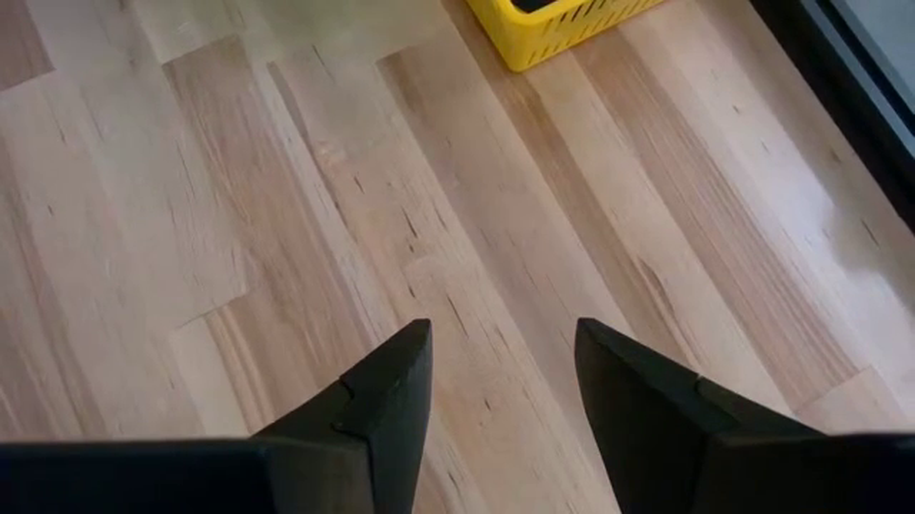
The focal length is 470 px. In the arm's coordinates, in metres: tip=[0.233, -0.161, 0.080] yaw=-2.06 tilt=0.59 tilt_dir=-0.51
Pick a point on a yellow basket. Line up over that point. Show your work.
Yellow basket: at (529, 34)
Spot straight below the gripper: (490, 350)
Offset right in the image: about 0.014 m
Offset up in the image: about 0.117 m
Image right, in the arm's axes = (cos(yaw), sin(yaw)) = (cos(-2.06), sin(-2.06)) = (-0.470, -0.883)
Image up, in the arm's axes = (-sin(yaw), cos(yaw)) = (0.883, -0.470)
Move = offset right * image right + offset up * image up = 0.014 * (-0.470, -0.883) + 0.117 * (0.883, -0.470) = (0.097, -0.067) m
Goal = tip + move = (0.233, -0.161) + (0.097, -0.067) = (0.330, -0.228) m
Distance to move = sqrt(0.097^2 + (-0.067)^2) = 0.118 m
Already lined up (within 0.02 m)? 0.118 >= 0.02, so no
